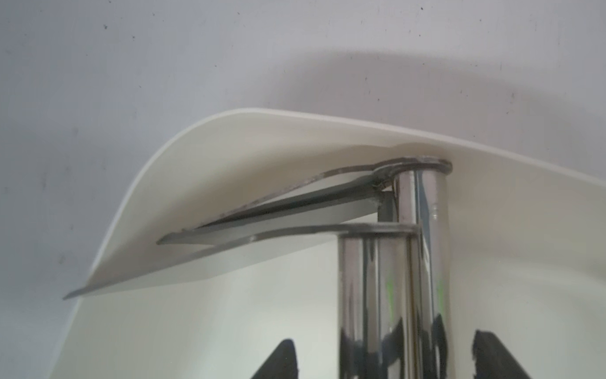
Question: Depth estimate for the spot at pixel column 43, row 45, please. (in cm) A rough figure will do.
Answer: About 34 centimetres

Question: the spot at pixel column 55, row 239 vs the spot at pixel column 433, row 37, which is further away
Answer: The spot at pixel column 55, row 239

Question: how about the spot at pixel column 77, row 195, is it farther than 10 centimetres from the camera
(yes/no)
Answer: Yes

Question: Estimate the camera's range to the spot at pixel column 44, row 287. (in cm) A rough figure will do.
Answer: About 26 centimetres

